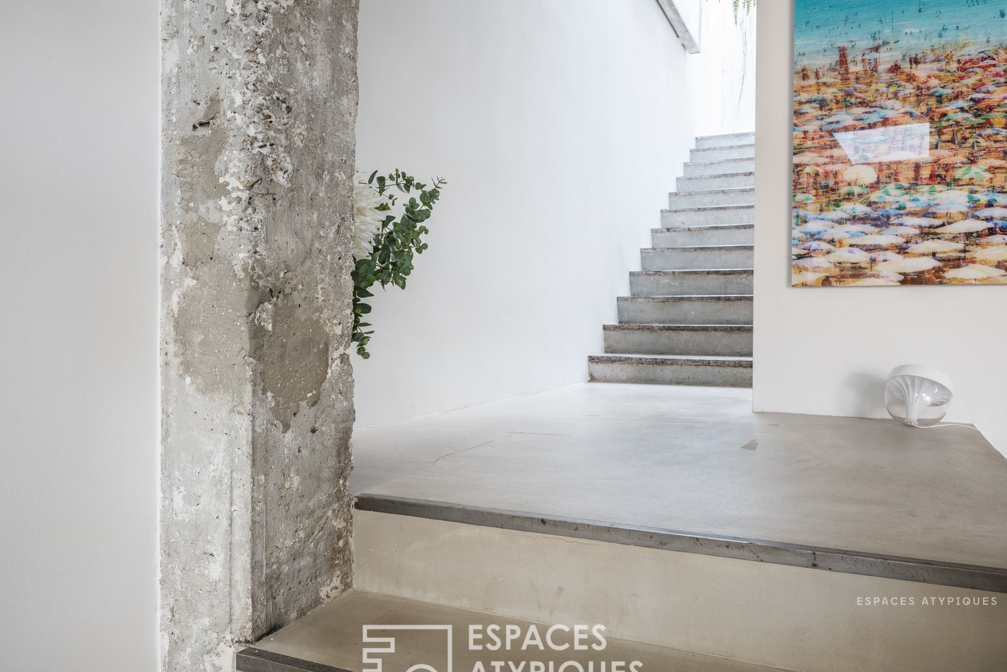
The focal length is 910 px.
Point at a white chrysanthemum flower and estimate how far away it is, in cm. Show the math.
Position in the image: (365, 216)
Opposite edges: (362, 173), (364, 258)
Span in the image = √((364 - 362)² + (258 - 173)²) = 85 px
Actual span ≈ 22.7 cm
Distance from the camera = focal length × actual span / span in the image = 910 × 22.7 / 85 = 243.0 cm
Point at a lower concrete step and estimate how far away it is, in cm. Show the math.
Position in the image: (670, 370)
Opposite edges: (587, 368), (750, 372)
Span in the image = √((750 - 587)² + (372 - 368)²) = 163 px
Actual span ≈ 85.9 cm
Distance from the camera = focal length × actual span / span in the image = 910 × 85.9 / 163 = 479.6 cm
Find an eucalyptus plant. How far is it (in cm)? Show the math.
Position in the image: (389, 241)
Opposite edges: (358, 354), (412, 176)
Span in the image = √((412 - 358)² + (354 - 176)²) = 186 px
Actual span ≈ 51.8 cm
Distance from the camera = focal length × actual span / span in the image = 910 × 51.8 / 186 = 253.4 cm
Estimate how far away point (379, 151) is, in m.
3.238
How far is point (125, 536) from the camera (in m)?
2.068
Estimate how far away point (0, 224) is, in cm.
185.0
